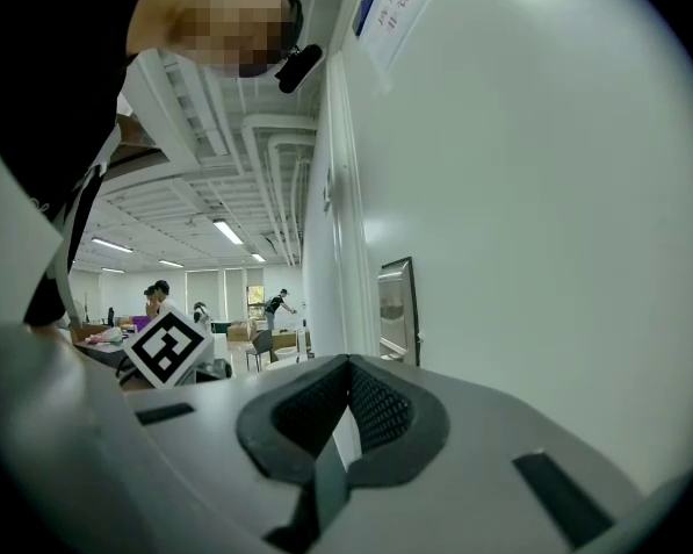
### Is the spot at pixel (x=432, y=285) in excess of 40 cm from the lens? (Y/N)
N

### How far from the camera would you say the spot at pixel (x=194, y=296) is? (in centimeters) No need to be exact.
431

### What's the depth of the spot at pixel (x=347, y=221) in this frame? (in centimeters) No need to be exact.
35

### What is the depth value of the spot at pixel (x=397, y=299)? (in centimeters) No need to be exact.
20

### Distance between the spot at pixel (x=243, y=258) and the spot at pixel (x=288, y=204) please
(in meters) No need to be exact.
2.95

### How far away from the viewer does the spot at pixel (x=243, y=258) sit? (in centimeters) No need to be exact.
444

